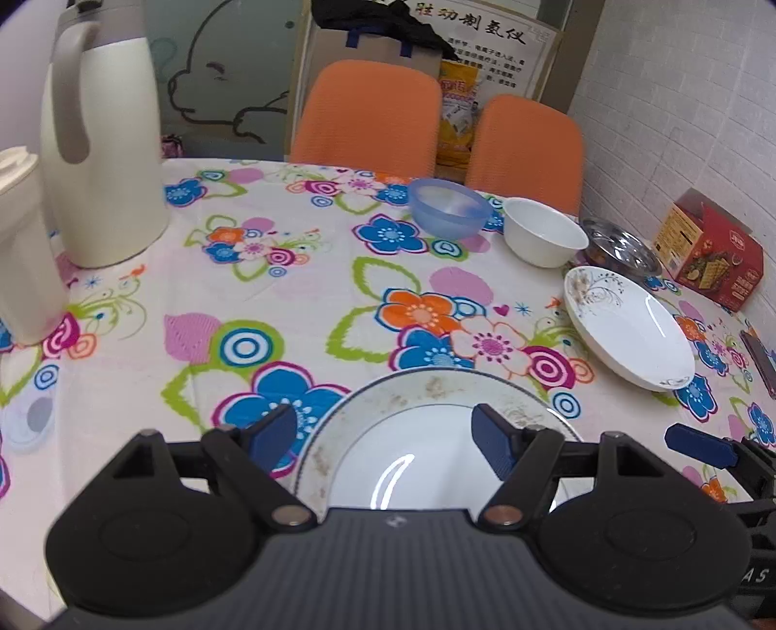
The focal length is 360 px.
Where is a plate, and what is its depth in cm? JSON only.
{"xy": [623, 324], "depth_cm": 36.1}
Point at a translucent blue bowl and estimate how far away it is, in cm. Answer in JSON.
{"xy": [432, 213], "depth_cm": 36.0}
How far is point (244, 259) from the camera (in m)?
0.31
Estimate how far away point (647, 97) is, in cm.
75.2
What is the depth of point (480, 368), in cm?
27.1
